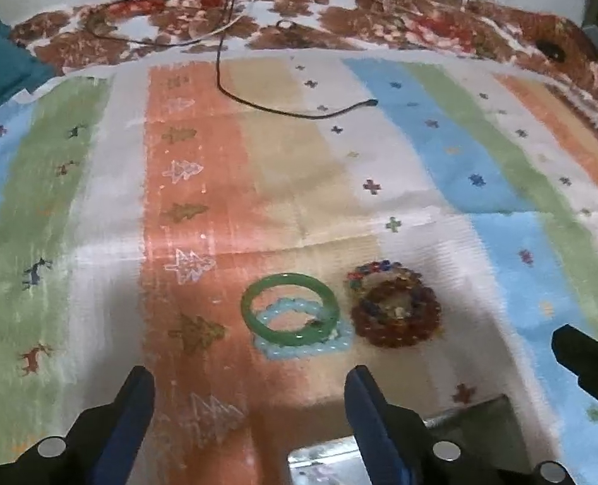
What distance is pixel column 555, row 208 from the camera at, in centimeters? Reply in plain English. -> The camera is separated from pixel column 555, row 208 by 42.6 centimeters.
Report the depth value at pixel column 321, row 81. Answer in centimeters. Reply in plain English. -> The z-distance from the camera to pixel column 321, row 81 is 55.4 centimeters.
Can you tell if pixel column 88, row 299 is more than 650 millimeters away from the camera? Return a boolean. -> false
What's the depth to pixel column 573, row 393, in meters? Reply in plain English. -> Pixel column 573, row 393 sits 0.264 meters from the camera.
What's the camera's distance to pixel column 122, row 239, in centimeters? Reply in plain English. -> The distance between the lens and pixel column 122, row 239 is 32.3 centimeters.
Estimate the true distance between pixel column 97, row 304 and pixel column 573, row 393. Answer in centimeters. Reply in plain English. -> The distance of pixel column 97, row 304 from pixel column 573, row 393 is about 42.0 centimeters.
